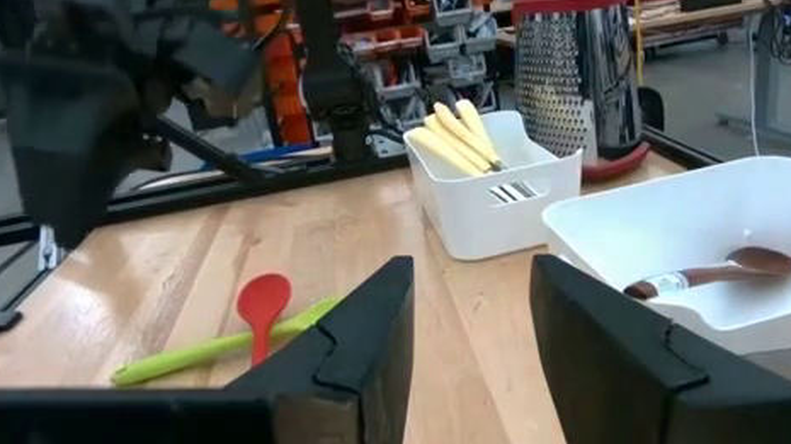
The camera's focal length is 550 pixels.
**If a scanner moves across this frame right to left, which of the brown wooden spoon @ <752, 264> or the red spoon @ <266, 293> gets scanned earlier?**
The brown wooden spoon

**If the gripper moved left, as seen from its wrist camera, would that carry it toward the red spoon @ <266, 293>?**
Yes

